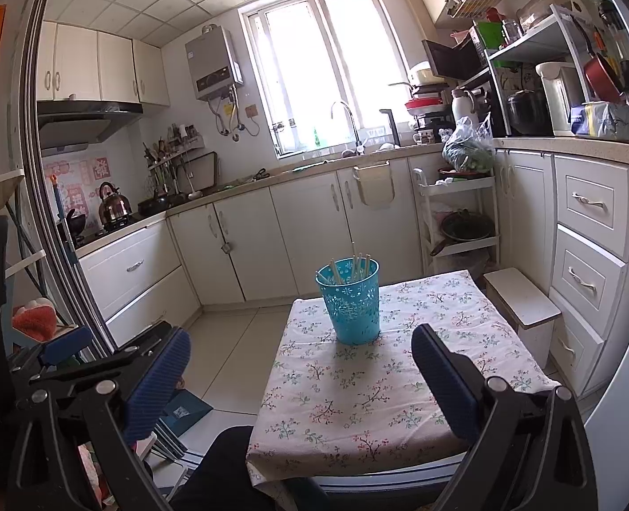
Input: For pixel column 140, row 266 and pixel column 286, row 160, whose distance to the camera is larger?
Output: pixel column 286, row 160
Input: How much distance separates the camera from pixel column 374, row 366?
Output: about 0.49 meters
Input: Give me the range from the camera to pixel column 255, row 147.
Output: about 1.86 meters
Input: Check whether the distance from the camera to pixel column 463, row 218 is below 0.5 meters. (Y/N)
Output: N
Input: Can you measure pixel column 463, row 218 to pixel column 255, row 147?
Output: about 1.47 meters
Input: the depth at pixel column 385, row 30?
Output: about 1.44 meters
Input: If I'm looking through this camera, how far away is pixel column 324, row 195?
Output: about 1.38 meters
